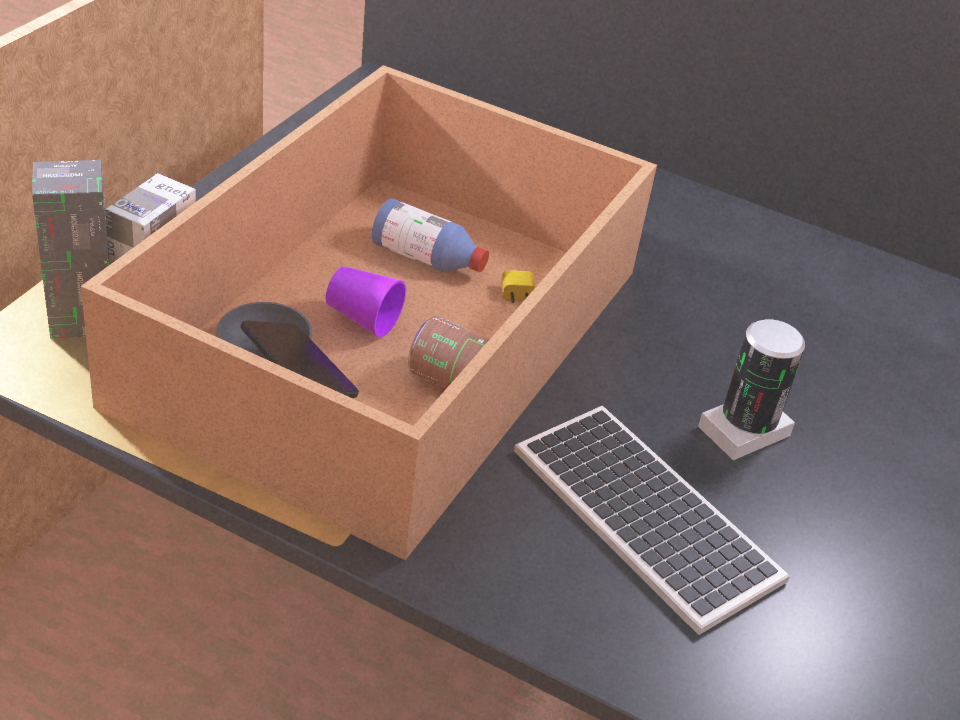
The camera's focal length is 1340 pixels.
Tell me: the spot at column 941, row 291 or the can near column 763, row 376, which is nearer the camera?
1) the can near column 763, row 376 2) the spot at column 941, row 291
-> 1)
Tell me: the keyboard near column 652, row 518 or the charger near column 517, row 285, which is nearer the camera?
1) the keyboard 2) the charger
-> 1)
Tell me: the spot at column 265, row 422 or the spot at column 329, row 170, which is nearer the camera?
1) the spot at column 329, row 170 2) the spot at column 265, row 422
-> 2)
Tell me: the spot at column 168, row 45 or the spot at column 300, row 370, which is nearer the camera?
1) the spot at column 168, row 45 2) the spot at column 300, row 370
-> 2)
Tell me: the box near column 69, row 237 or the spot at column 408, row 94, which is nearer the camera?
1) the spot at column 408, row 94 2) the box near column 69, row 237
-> 2)
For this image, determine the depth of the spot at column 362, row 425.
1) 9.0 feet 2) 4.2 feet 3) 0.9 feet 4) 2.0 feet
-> 2)
